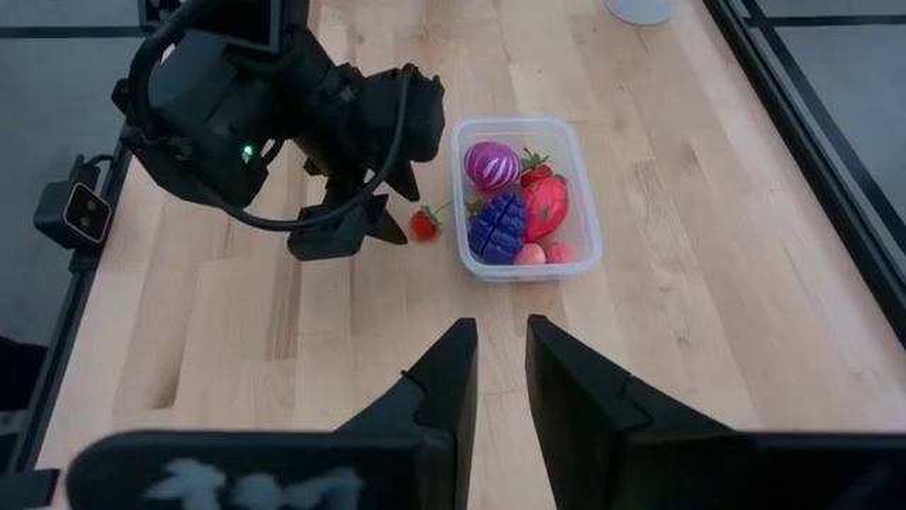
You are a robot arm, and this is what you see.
> Please state where the magenta ball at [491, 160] is relative to the camera as three numbers (x, y, z) in inches, using axes x right, y up, z forward.
(1.4, 3.6, 16.8)
